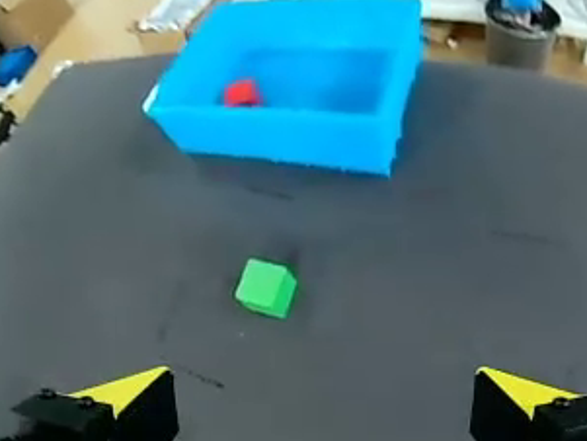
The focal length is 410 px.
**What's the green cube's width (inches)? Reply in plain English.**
The width across the green cube works out to 1.5 inches.

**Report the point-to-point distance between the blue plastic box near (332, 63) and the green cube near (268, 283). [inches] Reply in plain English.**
The straight-line distance between the blue plastic box near (332, 63) and the green cube near (268, 283) is 9.8 inches.

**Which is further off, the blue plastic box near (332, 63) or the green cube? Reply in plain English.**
In terms of distance to the camera, between the blue plastic box near (332, 63) and the green cube the larger belongs to the blue plastic box.

